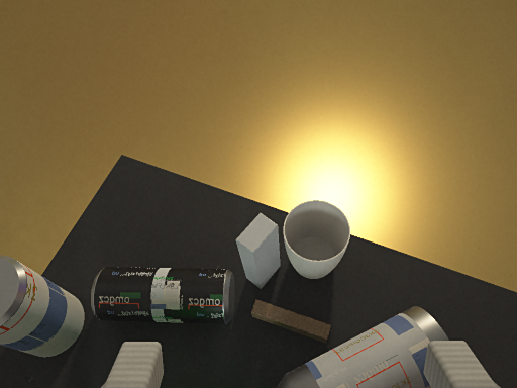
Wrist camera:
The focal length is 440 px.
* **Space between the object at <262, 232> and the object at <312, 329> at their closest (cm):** 1.6
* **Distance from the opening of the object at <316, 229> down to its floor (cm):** 7.1
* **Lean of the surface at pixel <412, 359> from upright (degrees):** 80
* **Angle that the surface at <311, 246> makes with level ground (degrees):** 0
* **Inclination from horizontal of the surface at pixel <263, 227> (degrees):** 0
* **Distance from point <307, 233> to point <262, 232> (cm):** 10.9
